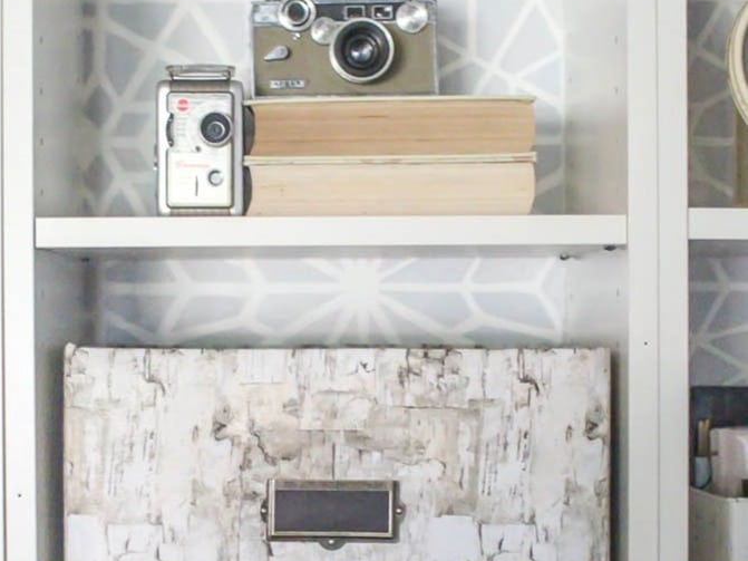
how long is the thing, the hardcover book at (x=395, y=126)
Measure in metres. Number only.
0.18
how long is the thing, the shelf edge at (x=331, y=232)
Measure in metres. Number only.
0.38
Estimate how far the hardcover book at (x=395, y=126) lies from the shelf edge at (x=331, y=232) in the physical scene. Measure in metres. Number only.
0.09
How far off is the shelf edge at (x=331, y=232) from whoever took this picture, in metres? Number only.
1.21
